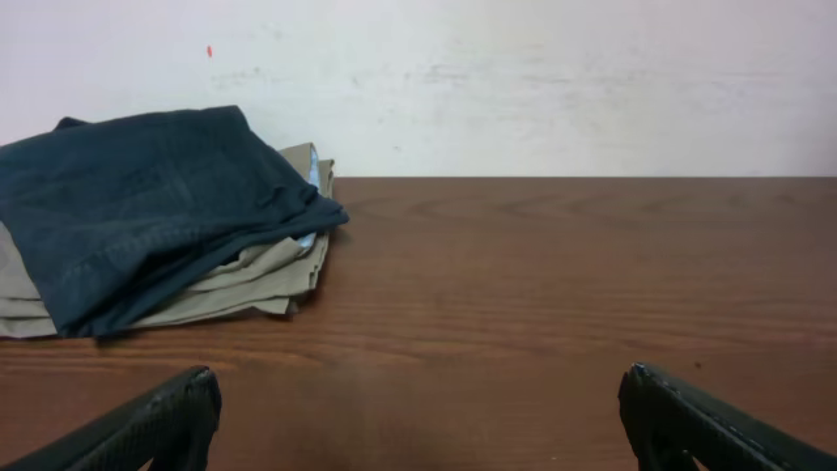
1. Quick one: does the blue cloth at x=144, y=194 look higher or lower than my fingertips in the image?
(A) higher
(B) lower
A
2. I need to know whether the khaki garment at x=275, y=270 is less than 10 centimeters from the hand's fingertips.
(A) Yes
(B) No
B
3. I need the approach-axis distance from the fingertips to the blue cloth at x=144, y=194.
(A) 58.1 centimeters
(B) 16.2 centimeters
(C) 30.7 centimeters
C
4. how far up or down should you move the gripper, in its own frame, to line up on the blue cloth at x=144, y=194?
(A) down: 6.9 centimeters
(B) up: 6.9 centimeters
A
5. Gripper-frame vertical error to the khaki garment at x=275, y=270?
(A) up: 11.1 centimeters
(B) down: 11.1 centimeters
B
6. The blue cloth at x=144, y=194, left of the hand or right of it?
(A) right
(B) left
B
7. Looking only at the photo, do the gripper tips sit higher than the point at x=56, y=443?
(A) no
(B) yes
B
